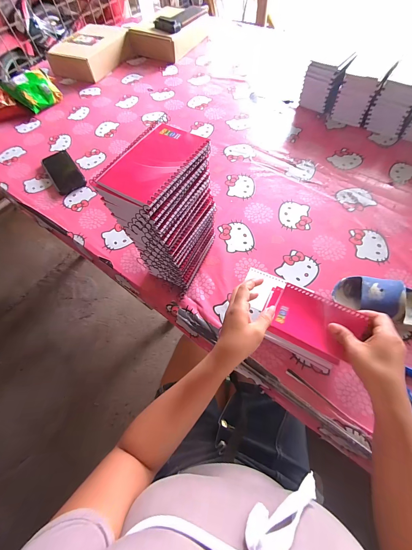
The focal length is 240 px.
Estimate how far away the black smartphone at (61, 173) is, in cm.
64.8
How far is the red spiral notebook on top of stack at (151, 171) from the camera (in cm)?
29.7
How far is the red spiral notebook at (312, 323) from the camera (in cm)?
37.8
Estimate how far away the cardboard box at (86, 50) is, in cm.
90.7
